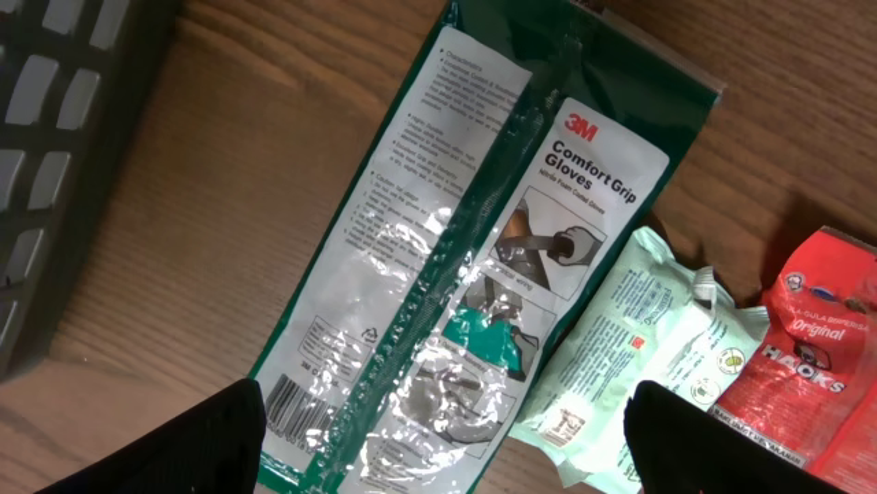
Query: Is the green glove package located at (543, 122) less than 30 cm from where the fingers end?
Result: yes
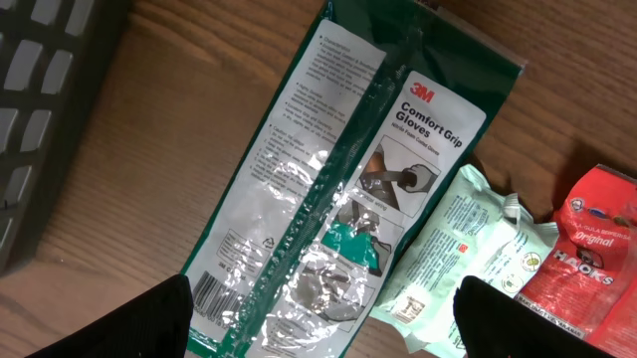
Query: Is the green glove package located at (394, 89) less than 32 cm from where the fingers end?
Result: yes
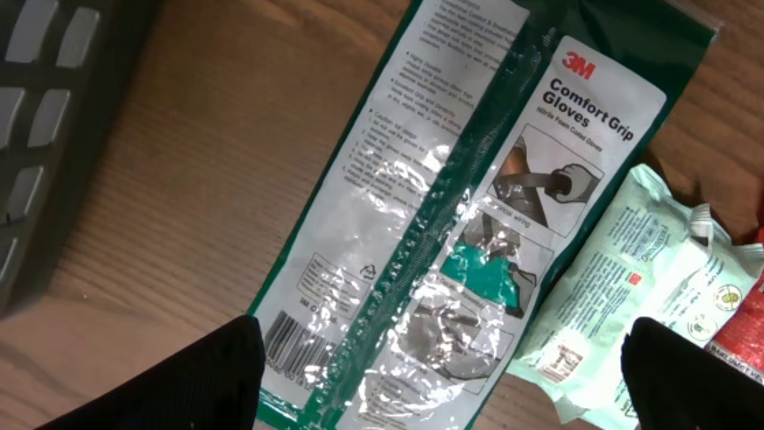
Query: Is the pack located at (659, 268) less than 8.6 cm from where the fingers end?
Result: no
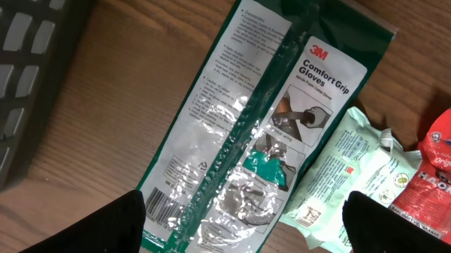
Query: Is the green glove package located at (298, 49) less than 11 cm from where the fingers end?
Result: no
